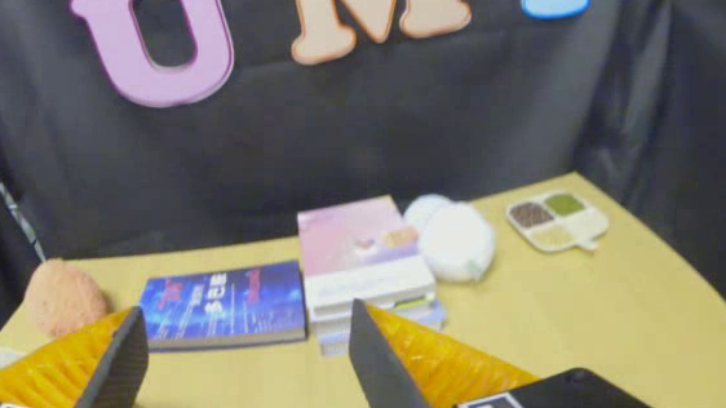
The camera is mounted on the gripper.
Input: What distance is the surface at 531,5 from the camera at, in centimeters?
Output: roughly 72.2 centimeters
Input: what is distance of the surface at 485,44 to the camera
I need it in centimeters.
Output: roughly 75.0 centimeters
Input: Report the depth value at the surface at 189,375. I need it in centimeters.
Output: roughly 48.5 centimeters
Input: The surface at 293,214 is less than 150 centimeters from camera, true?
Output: yes
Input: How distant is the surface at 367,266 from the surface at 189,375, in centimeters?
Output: roughly 28.6 centimeters
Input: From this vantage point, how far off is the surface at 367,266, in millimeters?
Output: roughly 548 millimeters
